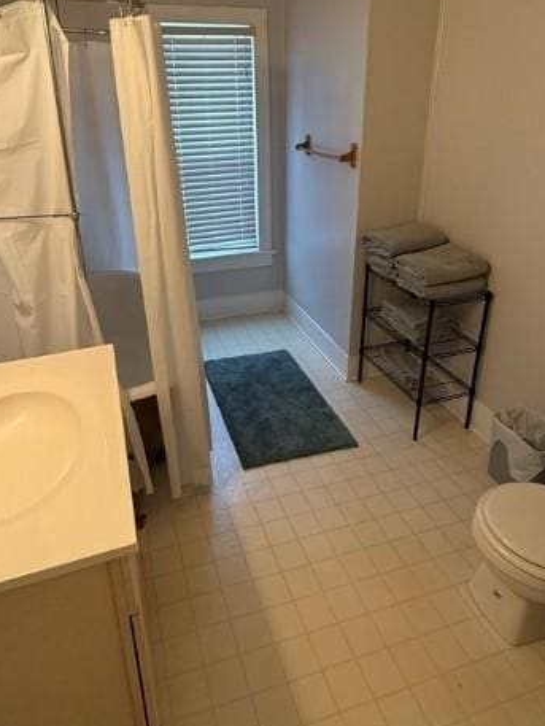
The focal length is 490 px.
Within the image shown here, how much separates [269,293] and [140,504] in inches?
74.4

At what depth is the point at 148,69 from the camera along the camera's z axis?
1369mm

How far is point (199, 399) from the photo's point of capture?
6.47 feet

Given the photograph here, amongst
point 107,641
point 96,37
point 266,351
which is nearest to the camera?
point 107,641

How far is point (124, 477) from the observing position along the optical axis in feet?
3.53

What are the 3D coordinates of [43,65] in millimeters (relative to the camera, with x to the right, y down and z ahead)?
(-712, -924, 1337)

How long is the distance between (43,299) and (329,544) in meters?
1.39

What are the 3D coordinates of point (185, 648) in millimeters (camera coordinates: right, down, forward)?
(-275, 842, 1648)

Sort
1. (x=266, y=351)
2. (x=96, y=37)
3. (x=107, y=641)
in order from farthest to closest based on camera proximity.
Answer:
(x=266, y=351) → (x=96, y=37) → (x=107, y=641)

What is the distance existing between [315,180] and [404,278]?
3.13 feet

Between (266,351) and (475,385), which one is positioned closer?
(475,385)

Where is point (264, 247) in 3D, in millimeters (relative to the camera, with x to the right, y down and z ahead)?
(-63, -847, 3365)

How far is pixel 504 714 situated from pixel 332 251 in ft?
6.57

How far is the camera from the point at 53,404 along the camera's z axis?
4.42ft

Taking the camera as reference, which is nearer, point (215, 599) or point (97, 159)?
point (215, 599)

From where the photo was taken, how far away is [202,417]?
2007 millimetres

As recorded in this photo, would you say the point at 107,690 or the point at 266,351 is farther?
the point at 266,351

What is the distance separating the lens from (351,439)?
2458mm

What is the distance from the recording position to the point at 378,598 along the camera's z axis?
5.95 feet

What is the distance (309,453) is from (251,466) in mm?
276

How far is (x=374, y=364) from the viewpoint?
2765 mm

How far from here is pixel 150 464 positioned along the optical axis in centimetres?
223

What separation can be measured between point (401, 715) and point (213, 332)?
228 centimetres
